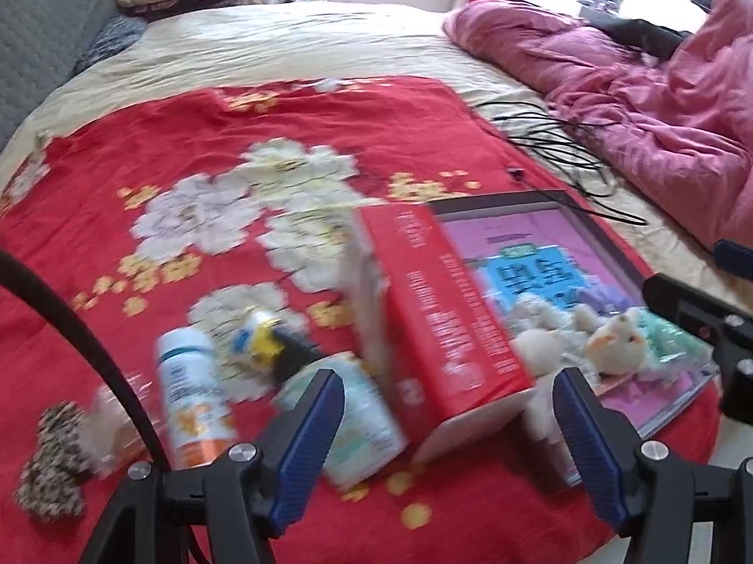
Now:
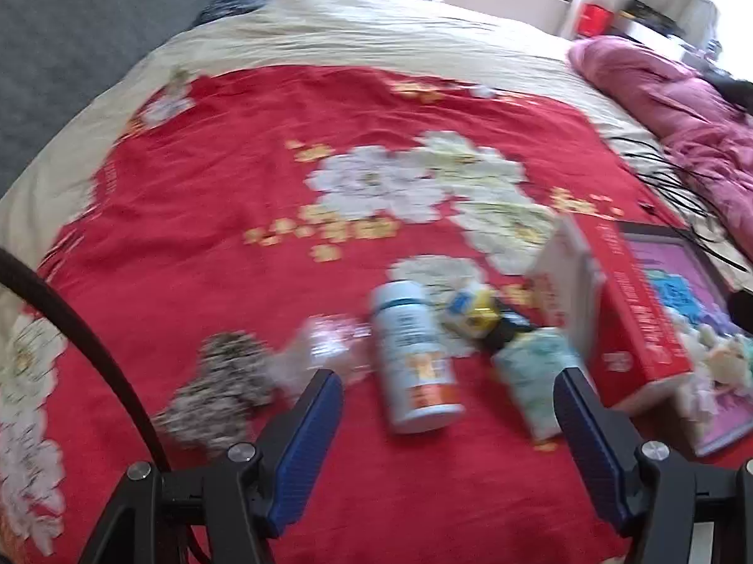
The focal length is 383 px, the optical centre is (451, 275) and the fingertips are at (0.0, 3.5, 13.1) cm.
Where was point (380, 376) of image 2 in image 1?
[170, 432]
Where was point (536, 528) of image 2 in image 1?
out of view
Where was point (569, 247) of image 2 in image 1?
[356, 252]
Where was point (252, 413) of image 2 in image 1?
[76, 479]
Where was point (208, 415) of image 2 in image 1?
[41, 486]
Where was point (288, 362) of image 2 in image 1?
[89, 429]
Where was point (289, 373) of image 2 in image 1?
[91, 439]
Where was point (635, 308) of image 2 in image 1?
[433, 316]
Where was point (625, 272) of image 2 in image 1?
[425, 270]
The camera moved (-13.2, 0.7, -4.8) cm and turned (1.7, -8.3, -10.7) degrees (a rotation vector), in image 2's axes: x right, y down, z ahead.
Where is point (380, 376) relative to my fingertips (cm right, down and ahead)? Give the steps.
Match in image 1: (170, 432)
Lens distortion: too large to triangulate
Depth: about 26.9 cm
Right of the camera: about -5.2 cm
Down from the camera: about 7.4 cm
Offset = (right, down, depth) - fingertips = (-5.2, 7.4, 26.9) - (0.0, 3.5, 13.1) = (-5.2, 3.9, 13.8) cm
Between the fingers? no
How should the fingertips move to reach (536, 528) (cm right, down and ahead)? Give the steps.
Match in image 1: out of view, so can't triangulate
Depth: about 22.0 cm
Right of the camera: about 6.0 cm
Down from the camera: about 17.7 cm
Offset = (right, down, depth) - fingertips = (6.0, 17.7, 22.0) - (0.0, 3.5, 13.1) = (6.0, 14.2, 8.9) cm
Between the fingers? no
